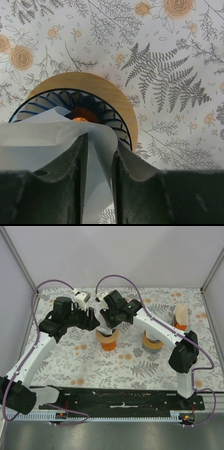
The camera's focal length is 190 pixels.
> The dripper near (43, 101), left or right of the fingertips, and how much? Measure in m. Roughly is fine.
Left: 0.04 metres.
> How far does the arm still need to advance before the fingertips are even with the dripper near (43, 101)? Measure in m. Roughly is fine.
0.02 metres.
